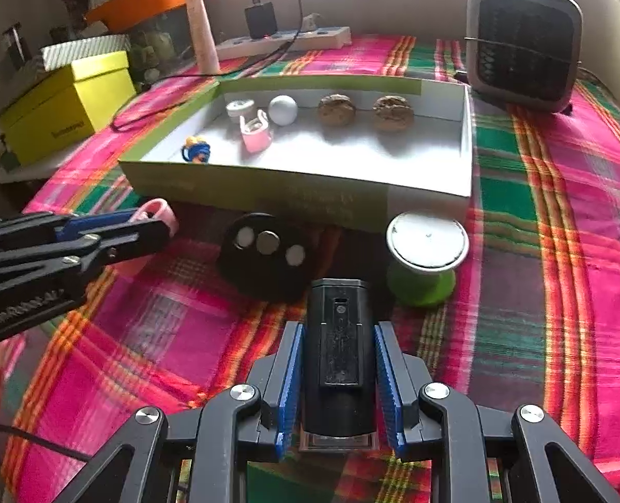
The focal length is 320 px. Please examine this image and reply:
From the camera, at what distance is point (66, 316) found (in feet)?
0.549

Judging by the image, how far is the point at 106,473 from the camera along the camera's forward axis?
0.048 meters

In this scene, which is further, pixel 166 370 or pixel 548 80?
pixel 548 80

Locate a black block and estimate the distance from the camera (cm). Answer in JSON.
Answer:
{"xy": [340, 344], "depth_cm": 10.7}

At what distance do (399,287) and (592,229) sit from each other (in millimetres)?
140

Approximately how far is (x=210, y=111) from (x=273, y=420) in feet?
0.976

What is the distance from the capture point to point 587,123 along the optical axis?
223 mm

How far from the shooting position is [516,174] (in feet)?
0.595

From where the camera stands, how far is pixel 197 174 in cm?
18.2

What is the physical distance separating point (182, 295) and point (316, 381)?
3.80 inches

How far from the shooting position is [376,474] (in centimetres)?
9.4

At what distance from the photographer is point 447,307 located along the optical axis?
13.3 centimetres

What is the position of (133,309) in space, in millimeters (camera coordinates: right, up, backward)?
(-103, -33, -162)

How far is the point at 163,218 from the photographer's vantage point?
164 mm

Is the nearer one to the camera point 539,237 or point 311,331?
point 311,331

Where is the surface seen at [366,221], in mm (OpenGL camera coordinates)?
(28, 15, -159)

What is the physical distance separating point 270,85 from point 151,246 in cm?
19.8

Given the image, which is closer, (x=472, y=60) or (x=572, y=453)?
(x=572, y=453)
